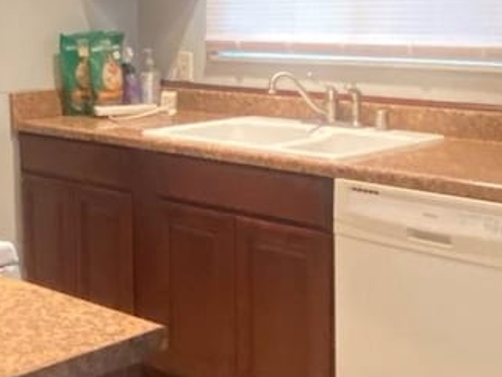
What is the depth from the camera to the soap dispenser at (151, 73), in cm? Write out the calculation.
Edges: (149, 48), (149, 104)
Real size across the line of sight ~ 22.1 cm
Apparent size = 104 - 48 = 56 px
Focal length ~ 940 px
Depth = focal length * real size / apparent size = 940 * 22.1 / 56 = 371.0 cm
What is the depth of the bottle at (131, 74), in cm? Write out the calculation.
Edges: (129, 46), (132, 104)
Real size across the line of sight ~ 22.5 cm
Apparent size = sqrt((132 - 129)**2 + (104 - 46)**2) = 58 px
Depth = focal length * real size / apparent size = 940 * 22.5 / 58 = 364.7 cm
